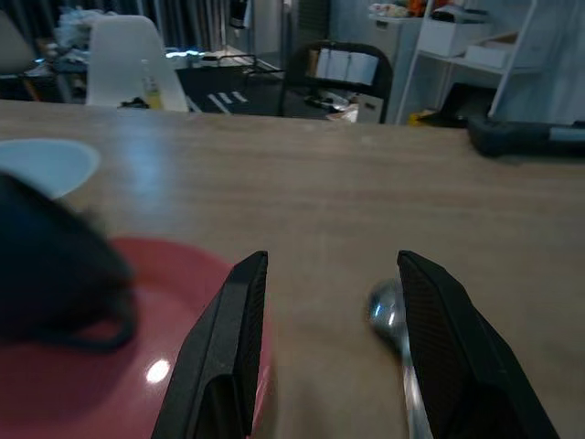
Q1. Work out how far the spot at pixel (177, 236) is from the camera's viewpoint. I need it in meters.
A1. 0.32 m

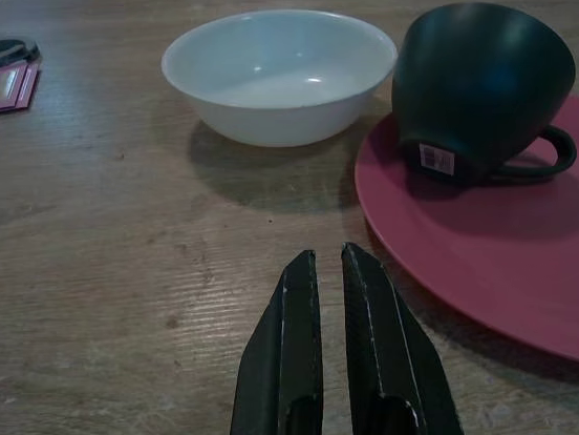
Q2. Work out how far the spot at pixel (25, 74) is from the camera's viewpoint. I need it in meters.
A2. 0.38 m

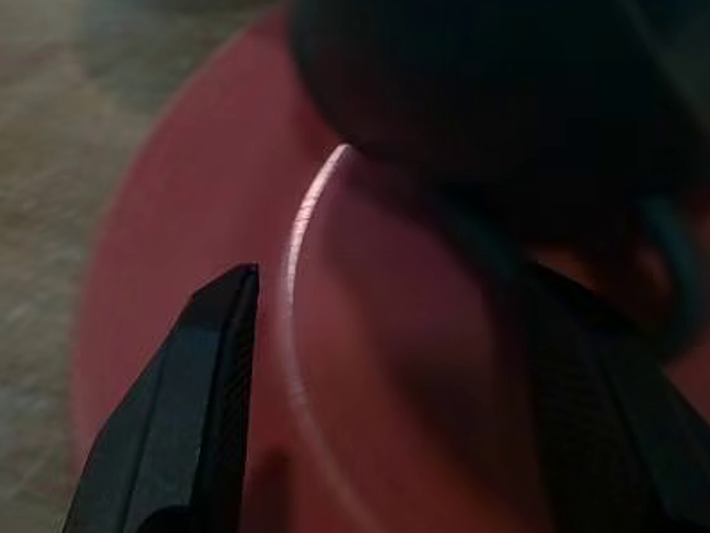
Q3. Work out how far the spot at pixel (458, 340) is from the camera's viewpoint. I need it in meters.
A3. 0.13 m

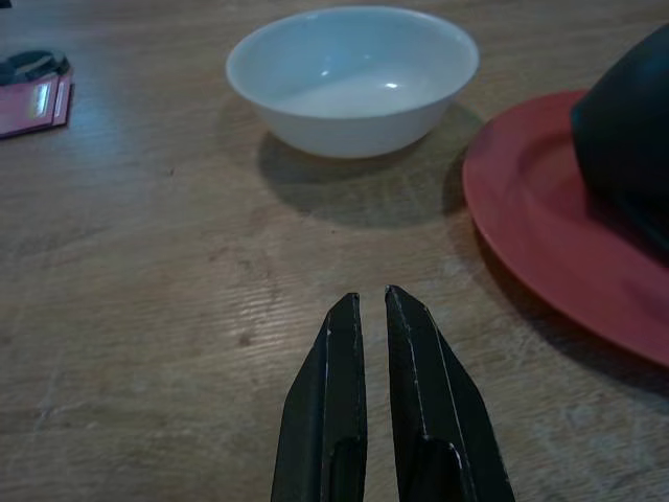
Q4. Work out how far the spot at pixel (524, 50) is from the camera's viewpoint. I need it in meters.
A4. 0.36 m

